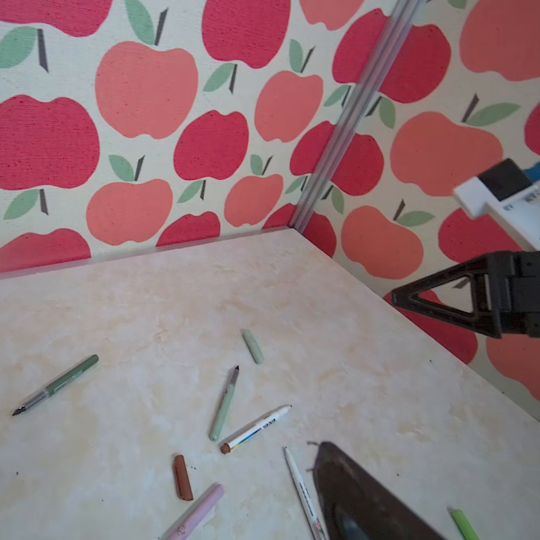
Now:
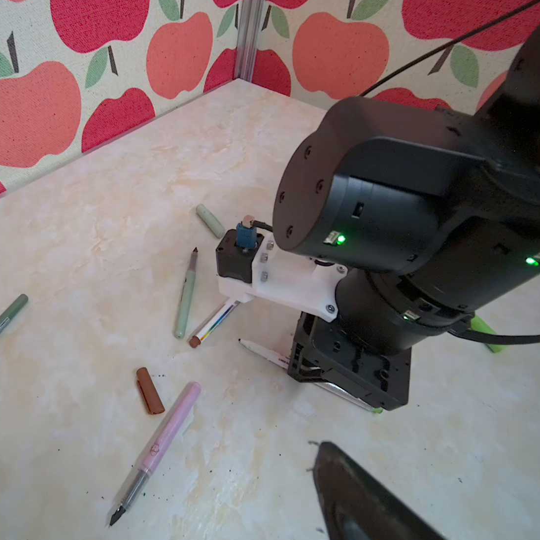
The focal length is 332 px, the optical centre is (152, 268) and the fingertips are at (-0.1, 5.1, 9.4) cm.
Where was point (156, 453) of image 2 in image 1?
[182, 533]
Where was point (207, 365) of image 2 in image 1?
[231, 473]
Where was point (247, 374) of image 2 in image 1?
[263, 494]
